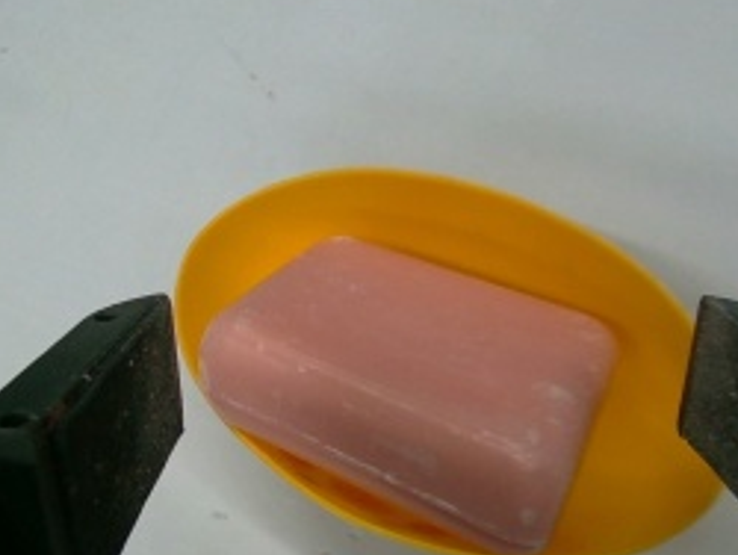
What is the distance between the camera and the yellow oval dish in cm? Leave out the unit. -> 15.5
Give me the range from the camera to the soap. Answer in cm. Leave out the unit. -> 12.0
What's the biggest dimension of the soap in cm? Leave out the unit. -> 7.5
